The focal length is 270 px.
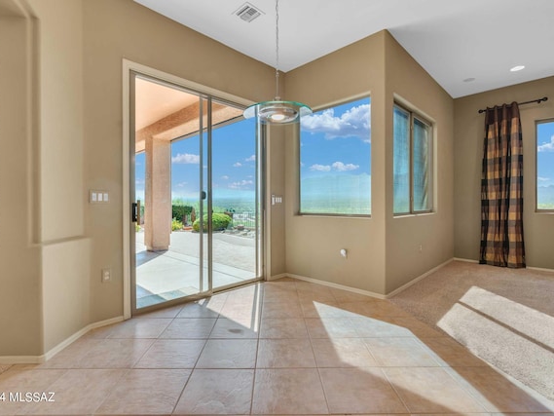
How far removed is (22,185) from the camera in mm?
1921

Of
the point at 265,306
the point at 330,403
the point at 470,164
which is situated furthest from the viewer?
the point at 470,164

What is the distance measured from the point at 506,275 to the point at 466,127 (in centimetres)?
269

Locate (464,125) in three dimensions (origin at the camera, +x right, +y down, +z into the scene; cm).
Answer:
(351, -154, 503)

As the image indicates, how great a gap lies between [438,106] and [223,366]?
4901 millimetres

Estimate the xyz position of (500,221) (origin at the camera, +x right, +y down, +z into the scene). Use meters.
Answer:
(3.79, 0.23, 4.55)

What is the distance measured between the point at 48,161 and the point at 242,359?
6.61ft

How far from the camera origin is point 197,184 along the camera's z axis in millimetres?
3151

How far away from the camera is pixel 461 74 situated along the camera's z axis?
414 centimetres

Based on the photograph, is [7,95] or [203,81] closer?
[7,95]

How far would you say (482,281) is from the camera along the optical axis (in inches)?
148

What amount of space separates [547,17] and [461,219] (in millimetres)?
3233

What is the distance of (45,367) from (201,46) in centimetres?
326

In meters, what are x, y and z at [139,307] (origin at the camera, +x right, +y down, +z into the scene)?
(-1.35, 0.98, 2.71)

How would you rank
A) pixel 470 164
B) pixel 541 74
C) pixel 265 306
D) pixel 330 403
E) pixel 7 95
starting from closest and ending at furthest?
pixel 330 403, pixel 7 95, pixel 265 306, pixel 541 74, pixel 470 164

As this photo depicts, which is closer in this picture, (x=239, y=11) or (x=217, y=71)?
(x=239, y=11)

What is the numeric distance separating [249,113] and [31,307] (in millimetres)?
2096

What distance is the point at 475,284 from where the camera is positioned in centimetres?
358

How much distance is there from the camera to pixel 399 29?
121 inches

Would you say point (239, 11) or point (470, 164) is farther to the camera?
point (470, 164)

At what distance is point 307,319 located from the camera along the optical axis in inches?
102

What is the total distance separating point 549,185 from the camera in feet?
14.0

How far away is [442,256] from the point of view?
184 inches
